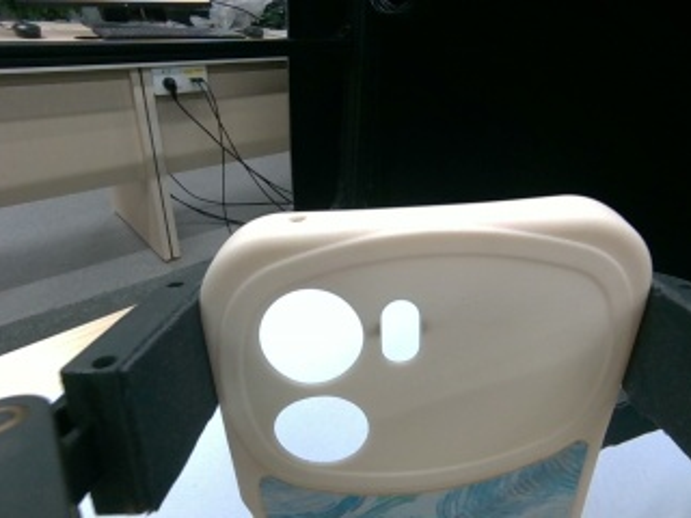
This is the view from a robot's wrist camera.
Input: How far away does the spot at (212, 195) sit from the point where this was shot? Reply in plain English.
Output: The spot at (212, 195) sits about 225 cm away.
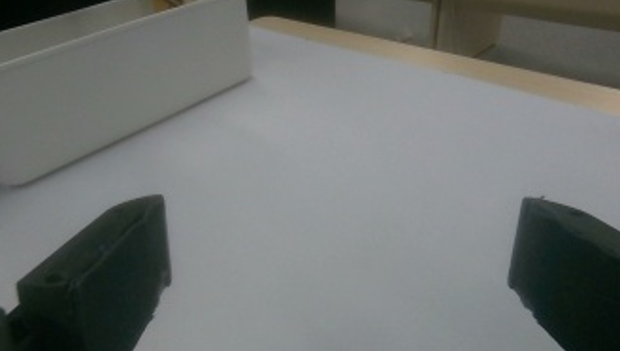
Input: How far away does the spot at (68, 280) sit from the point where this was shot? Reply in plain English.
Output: The spot at (68, 280) sits about 6 cm away.
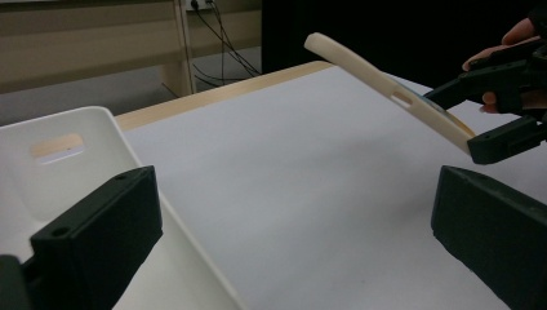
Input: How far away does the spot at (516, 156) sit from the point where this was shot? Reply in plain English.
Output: The spot at (516, 156) sits about 38 cm away.
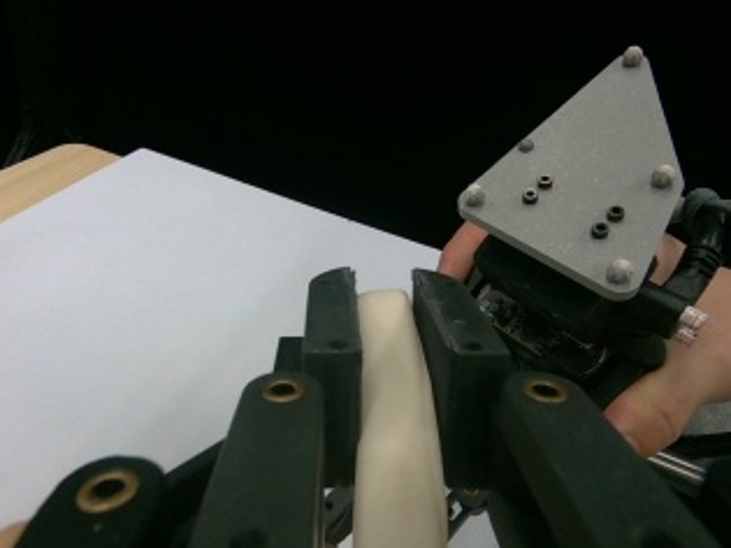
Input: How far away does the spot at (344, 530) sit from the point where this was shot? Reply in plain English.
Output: The spot at (344, 530) sits about 17 cm away.
